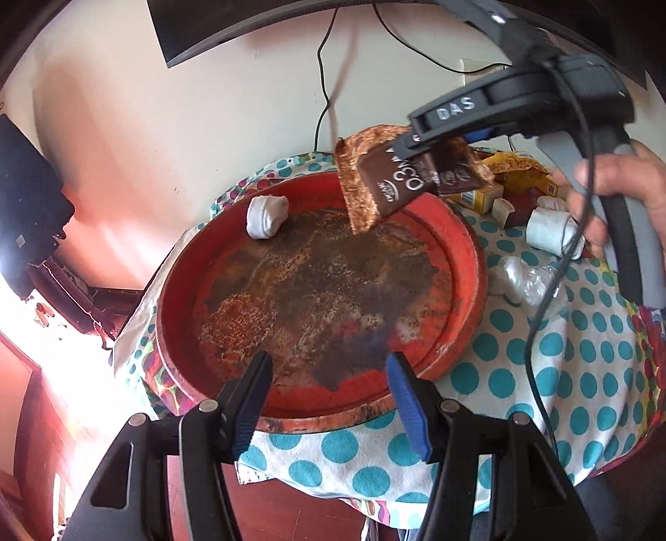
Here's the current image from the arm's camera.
Question: So how far away from us is the spot at column 417, row 316 in this picture?
Answer: 20.7 cm

Question: Could you work out the distance between the spot at column 264, row 145 and the spot at column 306, row 324?
Answer: 44.8 cm

Question: Give an estimate of the distance between the spot at column 428, row 488 and the spot at column 205, row 261.
Answer: 33.8 cm

Question: The spot at column 417, row 316 and the spot at column 443, row 383: distance?
Answer: 6.4 cm

